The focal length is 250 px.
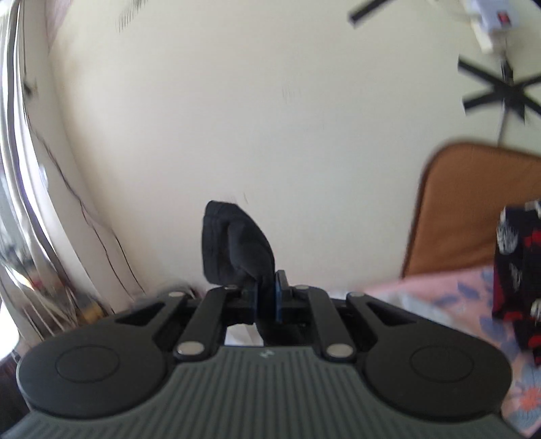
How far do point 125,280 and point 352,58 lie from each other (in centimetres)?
84.3

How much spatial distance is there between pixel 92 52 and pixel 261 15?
0.49 metres

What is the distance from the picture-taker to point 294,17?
0.24 m

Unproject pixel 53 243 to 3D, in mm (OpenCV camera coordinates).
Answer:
(-820, 90, 696)

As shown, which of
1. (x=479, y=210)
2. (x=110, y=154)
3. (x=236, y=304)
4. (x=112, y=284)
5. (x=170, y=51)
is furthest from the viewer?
(x=112, y=284)

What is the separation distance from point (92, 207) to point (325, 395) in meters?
0.87

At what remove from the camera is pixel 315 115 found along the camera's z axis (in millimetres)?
286

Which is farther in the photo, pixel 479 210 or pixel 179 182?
pixel 179 182

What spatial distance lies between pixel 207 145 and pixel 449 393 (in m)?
0.40

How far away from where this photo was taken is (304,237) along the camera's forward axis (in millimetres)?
363

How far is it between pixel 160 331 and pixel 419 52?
0.32 metres

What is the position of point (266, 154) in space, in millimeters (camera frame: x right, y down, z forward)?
(-3, -90, 338)

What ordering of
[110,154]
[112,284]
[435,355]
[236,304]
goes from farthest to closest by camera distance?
[112,284] > [110,154] > [236,304] > [435,355]

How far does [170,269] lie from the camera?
577 millimetres

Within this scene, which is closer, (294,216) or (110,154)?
(294,216)

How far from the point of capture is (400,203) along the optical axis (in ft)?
0.92

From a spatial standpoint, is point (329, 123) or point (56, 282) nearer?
point (329, 123)

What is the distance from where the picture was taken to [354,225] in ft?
1.05

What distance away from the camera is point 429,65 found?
196 millimetres

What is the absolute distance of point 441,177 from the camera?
23.6 centimetres

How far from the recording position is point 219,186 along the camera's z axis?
39.8 centimetres

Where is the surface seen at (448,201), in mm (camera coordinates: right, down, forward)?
(210, -21, 239)

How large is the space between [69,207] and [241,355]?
849mm
